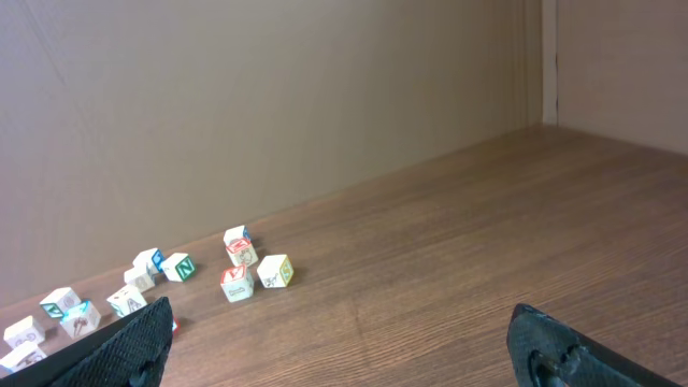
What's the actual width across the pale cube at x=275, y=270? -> 4.4 cm
